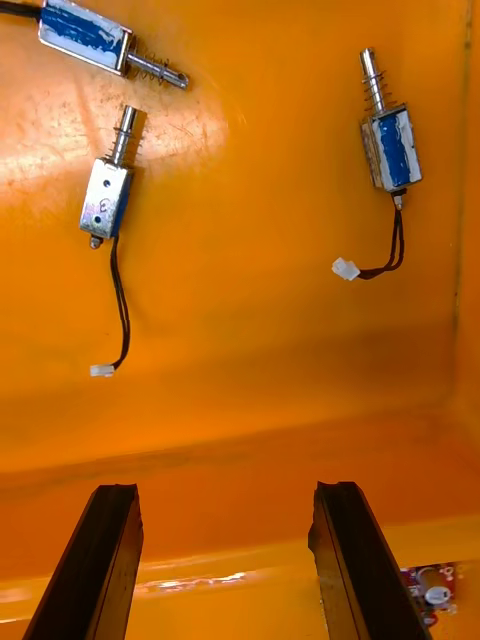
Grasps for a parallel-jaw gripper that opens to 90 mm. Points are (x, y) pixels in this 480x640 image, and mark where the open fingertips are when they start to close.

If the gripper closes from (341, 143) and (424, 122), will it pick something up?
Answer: Yes

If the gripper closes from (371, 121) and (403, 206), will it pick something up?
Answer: No

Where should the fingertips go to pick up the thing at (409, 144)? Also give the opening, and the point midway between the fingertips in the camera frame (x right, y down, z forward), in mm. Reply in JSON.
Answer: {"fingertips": [[342, 180], [434, 150]], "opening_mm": 39, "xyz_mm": [66, -60, 163]}

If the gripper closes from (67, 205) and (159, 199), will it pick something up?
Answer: Yes

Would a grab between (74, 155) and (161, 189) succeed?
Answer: Yes

